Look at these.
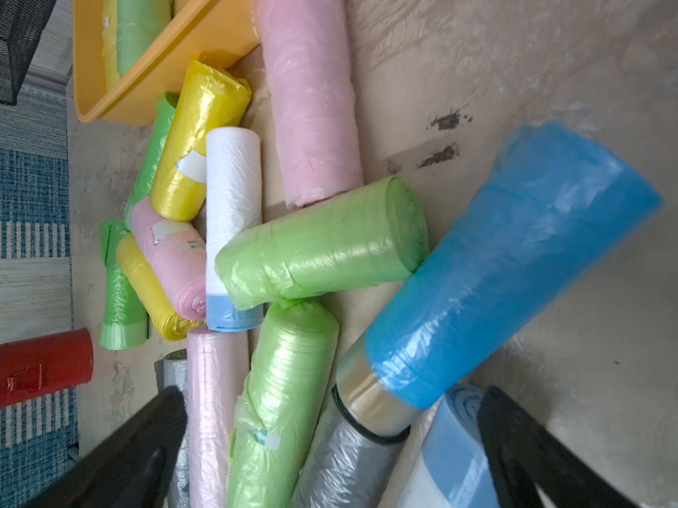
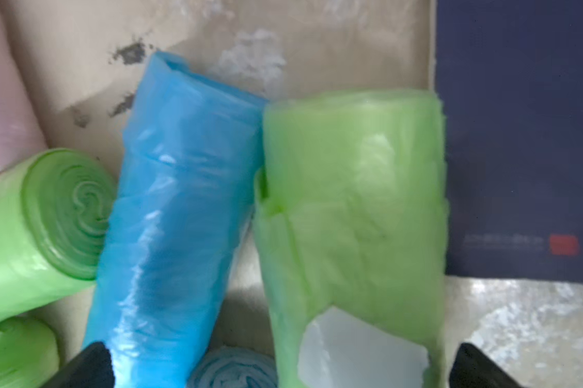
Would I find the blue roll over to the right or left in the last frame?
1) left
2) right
1
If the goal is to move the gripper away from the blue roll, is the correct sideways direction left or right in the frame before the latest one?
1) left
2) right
1
